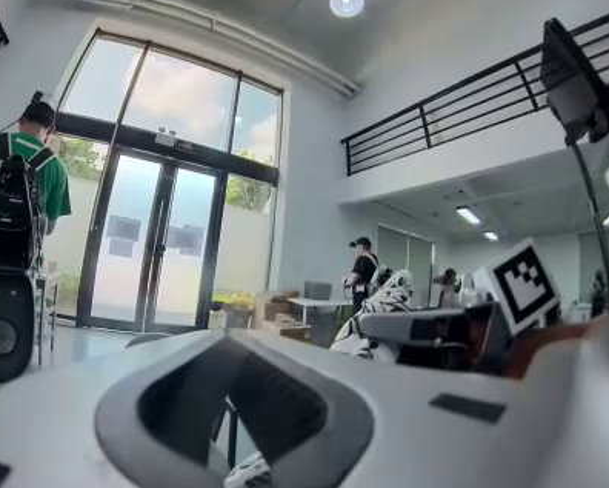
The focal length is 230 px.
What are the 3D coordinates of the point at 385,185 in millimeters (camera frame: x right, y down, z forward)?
(1254, -860, 3584)

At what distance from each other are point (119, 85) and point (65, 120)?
953mm

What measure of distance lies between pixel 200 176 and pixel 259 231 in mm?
1195

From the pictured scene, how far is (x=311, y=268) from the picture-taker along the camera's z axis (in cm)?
368.6

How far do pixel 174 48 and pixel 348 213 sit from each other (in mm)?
4120

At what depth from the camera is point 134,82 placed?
87.38 inches

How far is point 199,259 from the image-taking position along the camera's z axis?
287.1cm

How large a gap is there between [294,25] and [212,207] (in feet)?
12.794

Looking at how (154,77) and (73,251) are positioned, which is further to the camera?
(154,77)

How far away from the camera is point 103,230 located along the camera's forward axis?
82.01 inches

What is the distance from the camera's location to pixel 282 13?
3.134m

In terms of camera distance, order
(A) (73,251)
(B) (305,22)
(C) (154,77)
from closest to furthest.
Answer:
(A) (73,251) < (C) (154,77) < (B) (305,22)

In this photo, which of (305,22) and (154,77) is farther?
(305,22)

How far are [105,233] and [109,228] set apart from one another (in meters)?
0.082

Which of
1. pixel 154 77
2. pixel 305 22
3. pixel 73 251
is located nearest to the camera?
pixel 73 251

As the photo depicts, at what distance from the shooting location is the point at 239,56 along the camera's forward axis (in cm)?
300.4

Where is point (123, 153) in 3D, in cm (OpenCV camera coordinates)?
(-224.5, -115.9, 220.3)

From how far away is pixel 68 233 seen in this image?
1.796 meters

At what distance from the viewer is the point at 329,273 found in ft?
12.894

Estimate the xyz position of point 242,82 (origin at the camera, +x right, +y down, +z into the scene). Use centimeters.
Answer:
(-92.3, -279.7, 335.5)

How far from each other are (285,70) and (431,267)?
644.9 cm

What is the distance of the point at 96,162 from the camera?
1.989 metres

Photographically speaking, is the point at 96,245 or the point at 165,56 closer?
the point at 96,245
